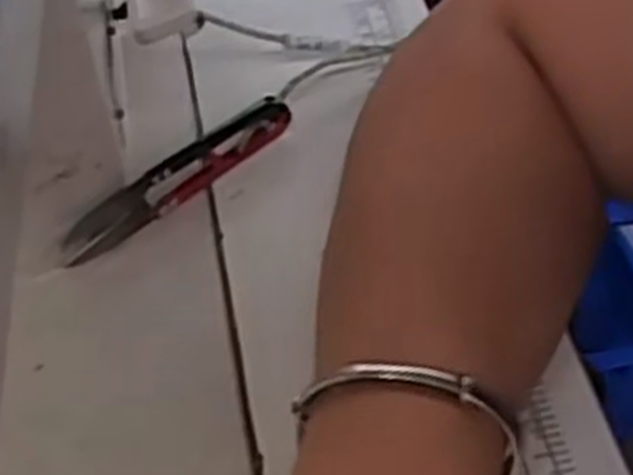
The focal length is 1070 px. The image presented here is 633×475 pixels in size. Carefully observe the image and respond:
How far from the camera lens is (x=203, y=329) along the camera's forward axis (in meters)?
0.374

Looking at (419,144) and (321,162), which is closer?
(419,144)

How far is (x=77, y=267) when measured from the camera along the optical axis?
383 mm

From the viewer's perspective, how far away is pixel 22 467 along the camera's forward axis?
33.6cm

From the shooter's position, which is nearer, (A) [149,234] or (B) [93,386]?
(B) [93,386]

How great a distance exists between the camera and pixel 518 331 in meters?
0.309

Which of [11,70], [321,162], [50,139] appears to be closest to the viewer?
[11,70]

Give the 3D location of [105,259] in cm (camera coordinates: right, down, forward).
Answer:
(-7.6, 0.8, 38.8)

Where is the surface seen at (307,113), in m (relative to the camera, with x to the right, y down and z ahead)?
(-0.004, -0.051, 0.441)

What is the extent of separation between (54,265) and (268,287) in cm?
7.7

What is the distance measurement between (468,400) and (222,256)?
0.462 ft

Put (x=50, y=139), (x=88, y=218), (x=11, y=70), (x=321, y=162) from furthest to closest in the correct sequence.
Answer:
(x=321, y=162), (x=88, y=218), (x=50, y=139), (x=11, y=70)

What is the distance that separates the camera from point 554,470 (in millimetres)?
333

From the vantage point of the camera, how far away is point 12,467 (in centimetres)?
33.5

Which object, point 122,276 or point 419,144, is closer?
point 419,144

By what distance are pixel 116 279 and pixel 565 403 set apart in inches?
6.40

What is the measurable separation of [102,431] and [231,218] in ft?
0.316

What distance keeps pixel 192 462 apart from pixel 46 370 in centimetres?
6.2

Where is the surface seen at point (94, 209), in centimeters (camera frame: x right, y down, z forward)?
(-7.9, -1.0, 38.0)

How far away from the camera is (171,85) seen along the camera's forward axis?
0.454 metres

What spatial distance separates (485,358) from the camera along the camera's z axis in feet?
0.966

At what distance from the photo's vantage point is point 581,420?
1.125 ft

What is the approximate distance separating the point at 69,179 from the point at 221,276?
66 mm
